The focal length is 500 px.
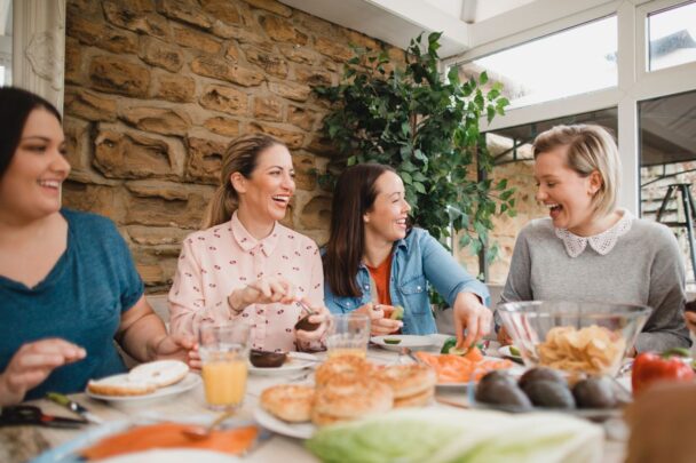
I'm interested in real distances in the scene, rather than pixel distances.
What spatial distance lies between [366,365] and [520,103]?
295 centimetres

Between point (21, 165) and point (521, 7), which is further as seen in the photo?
point (521, 7)

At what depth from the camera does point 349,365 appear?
97 centimetres

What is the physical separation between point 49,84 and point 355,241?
4.73 feet

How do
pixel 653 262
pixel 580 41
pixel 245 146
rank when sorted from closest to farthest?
pixel 653 262 → pixel 245 146 → pixel 580 41

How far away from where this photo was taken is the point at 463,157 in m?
3.17

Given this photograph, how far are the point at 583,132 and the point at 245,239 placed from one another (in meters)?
1.35

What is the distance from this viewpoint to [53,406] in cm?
94

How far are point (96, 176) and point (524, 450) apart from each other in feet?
7.36

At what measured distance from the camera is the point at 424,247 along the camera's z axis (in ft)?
7.70

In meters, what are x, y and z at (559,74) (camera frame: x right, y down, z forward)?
(1.37, -1.02, 3.23)

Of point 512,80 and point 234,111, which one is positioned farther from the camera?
point 512,80

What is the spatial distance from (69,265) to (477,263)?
3.05m

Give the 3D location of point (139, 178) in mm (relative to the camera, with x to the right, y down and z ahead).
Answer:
(-1003, -253, 2387)

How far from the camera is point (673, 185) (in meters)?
2.73

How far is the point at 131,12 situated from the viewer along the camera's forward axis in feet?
7.75

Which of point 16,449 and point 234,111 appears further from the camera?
point 234,111

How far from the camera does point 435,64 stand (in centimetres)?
306

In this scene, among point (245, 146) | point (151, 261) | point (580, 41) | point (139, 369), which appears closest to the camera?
point (139, 369)

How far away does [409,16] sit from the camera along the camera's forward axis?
10.3 ft

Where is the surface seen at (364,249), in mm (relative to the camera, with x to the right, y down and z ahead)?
(81, 89, 2422)

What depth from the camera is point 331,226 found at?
2.51m

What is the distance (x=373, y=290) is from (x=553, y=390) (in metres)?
1.63
